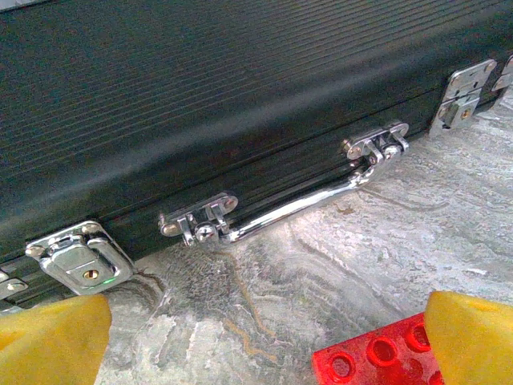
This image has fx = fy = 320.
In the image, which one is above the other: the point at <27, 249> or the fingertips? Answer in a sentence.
The point at <27, 249> appears above the fingertips in the image.

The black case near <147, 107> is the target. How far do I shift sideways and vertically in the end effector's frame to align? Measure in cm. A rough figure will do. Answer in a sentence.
The in-plane displacement from the gripper axis to the black case near <147, 107> amounts to 5 centimetres left and 5 centimetres up.

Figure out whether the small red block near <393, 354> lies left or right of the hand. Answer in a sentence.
From the hand's current position, the small red block near <393, 354> is to the right.

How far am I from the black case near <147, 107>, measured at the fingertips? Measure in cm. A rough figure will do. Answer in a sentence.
The black case near <147, 107> is located 9 centimetres from the end effector's fingertips.

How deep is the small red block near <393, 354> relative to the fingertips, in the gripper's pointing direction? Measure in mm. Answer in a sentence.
Counting only the direction the gripper points, the small red block near <393, 354> is ahead of the jaw tips by 7 millimetres.

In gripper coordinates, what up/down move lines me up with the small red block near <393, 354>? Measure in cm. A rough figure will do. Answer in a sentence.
The TCP, moving up or down in the gripper's own frame to center on the small red block near <393, 354>, needs to go 3 centimetres down.

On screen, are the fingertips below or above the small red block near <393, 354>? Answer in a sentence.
In the image, the fingertips are above the small red block near <393, 354>.

